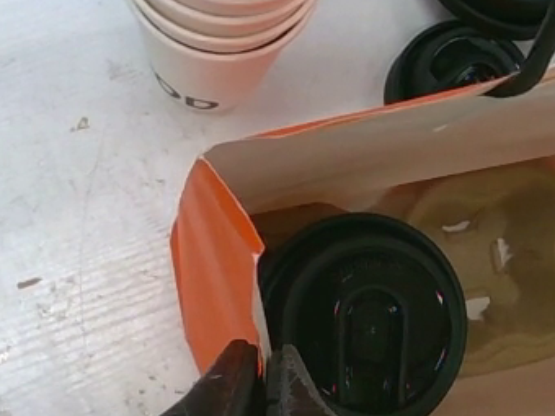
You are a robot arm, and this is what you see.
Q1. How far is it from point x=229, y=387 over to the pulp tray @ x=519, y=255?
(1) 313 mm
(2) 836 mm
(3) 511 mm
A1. (1) 313 mm

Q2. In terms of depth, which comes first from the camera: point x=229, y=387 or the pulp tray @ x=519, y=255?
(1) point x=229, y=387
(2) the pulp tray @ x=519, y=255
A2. (1) point x=229, y=387

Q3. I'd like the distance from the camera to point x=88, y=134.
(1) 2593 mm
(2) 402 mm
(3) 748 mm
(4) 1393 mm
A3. (2) 402 mm

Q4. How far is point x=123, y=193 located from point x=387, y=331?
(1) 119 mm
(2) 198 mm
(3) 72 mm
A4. (2) 198 mm

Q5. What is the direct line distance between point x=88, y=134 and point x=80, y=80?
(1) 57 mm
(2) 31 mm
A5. (2) 31 mm

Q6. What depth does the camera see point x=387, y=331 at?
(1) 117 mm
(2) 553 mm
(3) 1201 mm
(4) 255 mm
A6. (4) 255 mm

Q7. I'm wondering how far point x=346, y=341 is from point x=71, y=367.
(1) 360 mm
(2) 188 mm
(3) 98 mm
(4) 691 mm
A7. (2) 188 mm

